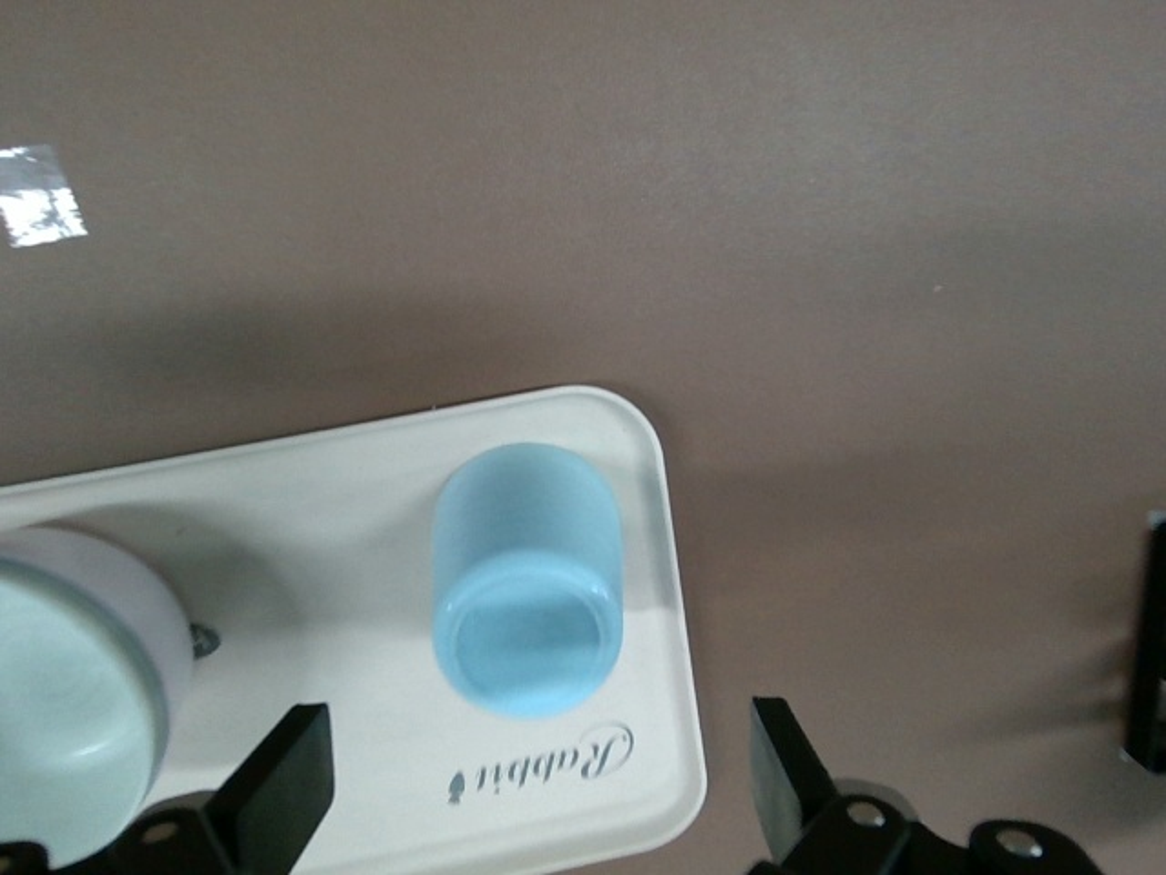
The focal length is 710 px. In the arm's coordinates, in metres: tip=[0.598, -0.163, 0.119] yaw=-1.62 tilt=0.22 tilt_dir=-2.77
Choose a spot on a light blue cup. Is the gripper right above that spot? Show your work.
Light blue cup: pixel (529, 538)
Going straight down, the gripper lands at: (539, 628)
Gap right in the picture ≈ -0.002 m
Gap up in the picture ≈ 0.022 m
Picture right, in the arm's axes = (cos(yaw), sin(yaw)) = (cos(-1.62), sin(-1.62)) = (-0.049, -0.999)
Picture up, in the arm's axes = (-sin(yaw), cos(yaw)) = (0.999, -0.049)
Move = gap right × picture right + gap up × picture up = -0.002 × (-0.049, -0.999) + 0.022 × (0.999, -0.049) = (0.022, 0.001) m
Goal = tip + move = (0.598, -0.163) + (0.022, 0.001) = (0.620, -0.162) m
Distance to move = √(0.022² + 0.001²) = 0.022 m
Lined up (within 0.02 m)? 0.022 ≥ 0.02, so no
